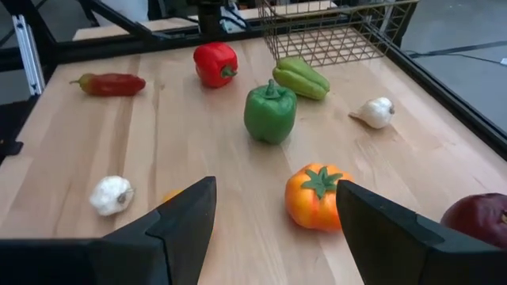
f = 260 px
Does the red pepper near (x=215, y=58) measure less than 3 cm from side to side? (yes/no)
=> no
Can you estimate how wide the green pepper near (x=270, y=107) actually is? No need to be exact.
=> 7 cm
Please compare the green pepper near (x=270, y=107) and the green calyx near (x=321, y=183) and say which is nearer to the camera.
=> the green calyx
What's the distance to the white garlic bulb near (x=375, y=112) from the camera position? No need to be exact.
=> 39 cm
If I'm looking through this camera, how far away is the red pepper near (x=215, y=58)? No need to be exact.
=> 46 cm
